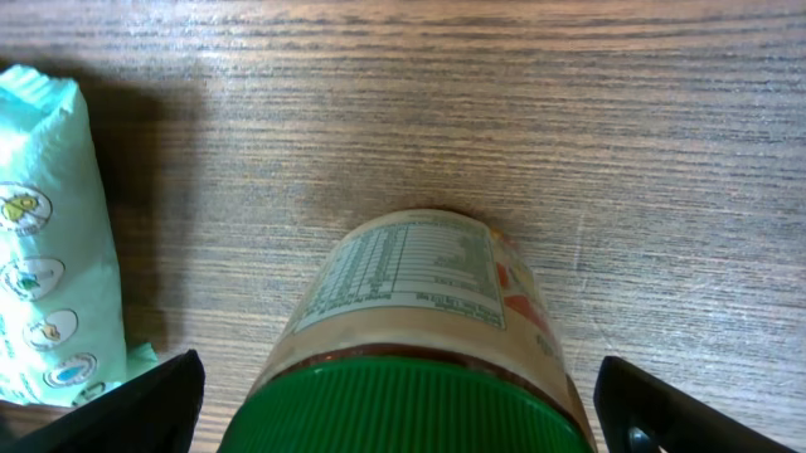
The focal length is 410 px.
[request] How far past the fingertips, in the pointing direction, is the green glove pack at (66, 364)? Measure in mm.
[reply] Moving straight along its axis, the tool tip reaches the level of the green glove pack at (66, 364) after 17 mm.
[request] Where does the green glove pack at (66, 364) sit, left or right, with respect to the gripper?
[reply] The lateral correction needed for the green glove pack at (66, 364) is to the left.
